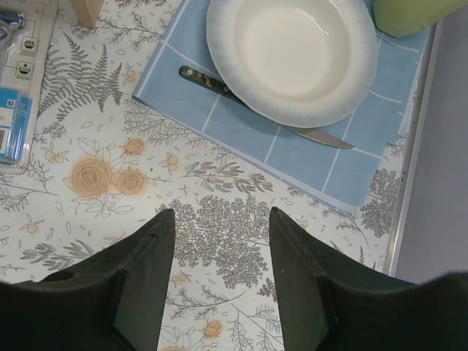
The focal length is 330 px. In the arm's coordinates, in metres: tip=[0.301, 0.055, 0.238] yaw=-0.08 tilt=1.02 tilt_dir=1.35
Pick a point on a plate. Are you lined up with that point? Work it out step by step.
Plate: at (292, 40)
Where the gripper would land if lowered vertically: (182, 216)
Error right in the image ~ 0.131 m
Error up in the image ~ 0.216 m
Image right, in the arm's axes = (cos(yaw), sin(yaw)) = (cos(-0.08), sin(-0.08)) = (0.997, -0.080)
Image up, in the arm's axes = (-sin(yaw), cos(yaw)) = (0.080, 0.997)
Move = error right * image right + error up * image up = 0.131 * (0.997, -0.080) + 0.216 * (0.080, 0.997) = (0.148, 0.205) m
Target = tip + move = (0.301, 0.055) + (0.148, 0.205) = (0.449, 0.260) m
Distance to move = sqrt(0.148**2 + 0.205**2) = 0.253 m
Lined up (within 0.02 m)? 0.253 >= 0.02, so no
